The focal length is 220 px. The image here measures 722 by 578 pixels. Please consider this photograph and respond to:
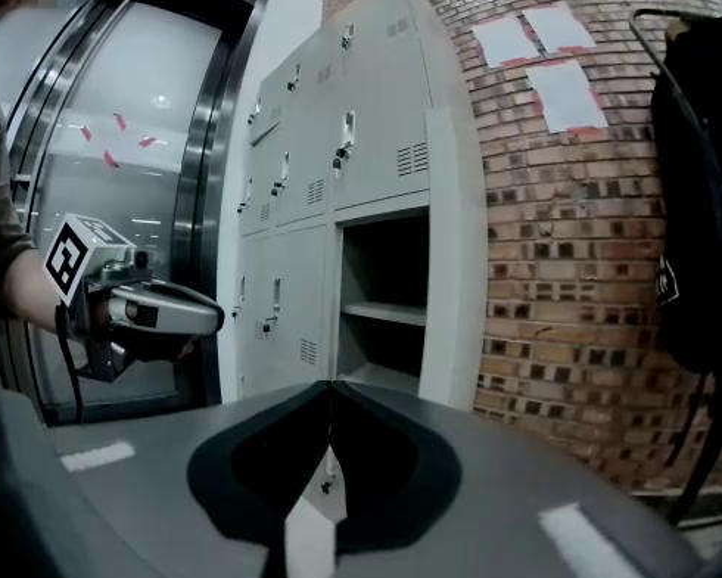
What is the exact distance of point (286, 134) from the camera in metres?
0.681

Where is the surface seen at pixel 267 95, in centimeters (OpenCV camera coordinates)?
(-43.0, -93.3, 79.3)

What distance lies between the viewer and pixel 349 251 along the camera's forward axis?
573mm

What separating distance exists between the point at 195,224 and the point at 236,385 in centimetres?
81.5

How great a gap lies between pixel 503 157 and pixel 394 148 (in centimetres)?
48.6

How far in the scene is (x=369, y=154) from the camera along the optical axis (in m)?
0.466

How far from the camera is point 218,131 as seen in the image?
76.4 cm

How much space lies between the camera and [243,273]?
0.864 m

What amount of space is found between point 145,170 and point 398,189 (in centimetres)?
116.4

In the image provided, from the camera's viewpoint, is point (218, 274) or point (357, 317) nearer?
point (357, 317)

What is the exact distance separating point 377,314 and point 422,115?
0.428 meters

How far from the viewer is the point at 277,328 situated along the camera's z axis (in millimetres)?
697

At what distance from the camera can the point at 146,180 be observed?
0.696 metres

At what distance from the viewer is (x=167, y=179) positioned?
77.0 cm

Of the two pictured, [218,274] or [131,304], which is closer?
[131,304]

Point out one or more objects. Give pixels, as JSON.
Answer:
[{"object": "dark garment", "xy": [719, 201]}]

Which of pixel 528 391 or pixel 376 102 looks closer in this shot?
pixel 376 102

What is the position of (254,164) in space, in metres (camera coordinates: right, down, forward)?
(-0.467, -0.555, 0.834)
